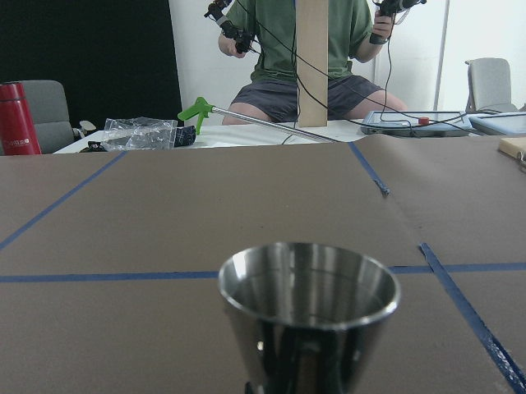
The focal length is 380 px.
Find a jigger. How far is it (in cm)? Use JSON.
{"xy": [309, 305], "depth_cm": 19.7}
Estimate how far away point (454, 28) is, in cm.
237.5
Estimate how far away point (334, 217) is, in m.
0.40
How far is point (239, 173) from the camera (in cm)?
55.1
